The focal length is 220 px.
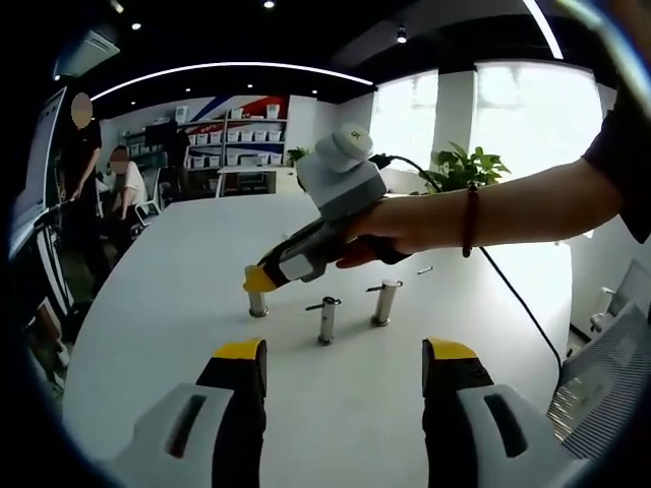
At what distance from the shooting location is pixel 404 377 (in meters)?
0.195

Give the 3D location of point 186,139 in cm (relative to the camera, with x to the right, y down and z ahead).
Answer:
(-284.4, -201.3, 288.2)

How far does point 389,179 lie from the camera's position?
3731 millimetres

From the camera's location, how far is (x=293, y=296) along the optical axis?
1.033ft

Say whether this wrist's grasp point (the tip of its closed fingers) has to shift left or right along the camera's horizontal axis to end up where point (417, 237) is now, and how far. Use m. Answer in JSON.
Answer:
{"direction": "right", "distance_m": 0.065}

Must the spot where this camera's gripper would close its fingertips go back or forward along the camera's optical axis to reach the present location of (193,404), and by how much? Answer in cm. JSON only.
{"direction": "back", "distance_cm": 7.1}

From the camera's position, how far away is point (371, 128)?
4.025m

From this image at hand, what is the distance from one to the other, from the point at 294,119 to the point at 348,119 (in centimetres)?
137.5

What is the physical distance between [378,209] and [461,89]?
10.434 ft

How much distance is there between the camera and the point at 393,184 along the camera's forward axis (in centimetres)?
365.9

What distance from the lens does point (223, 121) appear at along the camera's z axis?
3977 mm

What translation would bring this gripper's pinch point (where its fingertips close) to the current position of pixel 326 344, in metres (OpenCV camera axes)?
(-0.019, 0.054, 0.119)

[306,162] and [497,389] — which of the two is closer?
[497,389]

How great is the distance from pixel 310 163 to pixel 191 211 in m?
0.723

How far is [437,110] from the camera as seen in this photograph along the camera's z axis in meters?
2.419

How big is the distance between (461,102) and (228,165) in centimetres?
489.2

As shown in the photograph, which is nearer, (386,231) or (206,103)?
(386,231)

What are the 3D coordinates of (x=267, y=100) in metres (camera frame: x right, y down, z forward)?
(-1.861, -3.802, 4.363)

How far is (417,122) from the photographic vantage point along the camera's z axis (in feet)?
9.718

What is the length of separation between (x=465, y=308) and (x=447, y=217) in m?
0.238

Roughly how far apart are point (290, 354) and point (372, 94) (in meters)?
5.094

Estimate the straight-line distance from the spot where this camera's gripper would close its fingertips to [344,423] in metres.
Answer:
0.102

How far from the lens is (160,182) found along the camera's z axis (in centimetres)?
301.5

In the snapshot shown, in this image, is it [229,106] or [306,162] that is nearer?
[306,162]

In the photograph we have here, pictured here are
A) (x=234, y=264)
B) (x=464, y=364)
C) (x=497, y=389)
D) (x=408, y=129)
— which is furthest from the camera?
(x=408, y=129)

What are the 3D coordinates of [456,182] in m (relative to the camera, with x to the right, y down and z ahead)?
(0.455, -0.255, 0.725)

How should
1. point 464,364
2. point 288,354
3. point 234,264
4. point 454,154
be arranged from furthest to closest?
1. point 454,154
2. point 234,264
3. point 288,354
4. point 464,364
